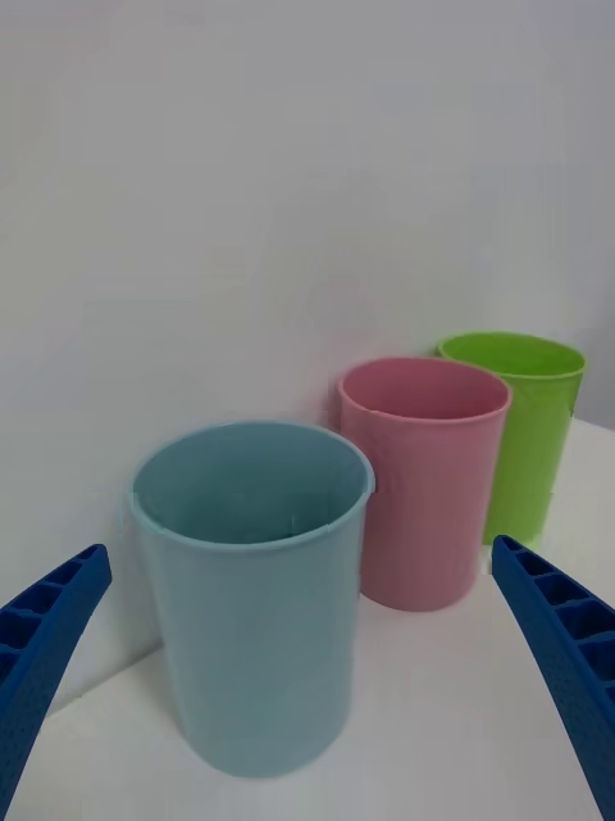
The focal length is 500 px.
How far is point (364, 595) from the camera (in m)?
0.54
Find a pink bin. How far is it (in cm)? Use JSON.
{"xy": [422, 488], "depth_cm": 45.7}
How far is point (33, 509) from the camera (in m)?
0.37
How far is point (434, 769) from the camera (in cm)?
37.3
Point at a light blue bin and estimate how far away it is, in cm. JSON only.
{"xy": [244, 617], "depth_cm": 30.2}
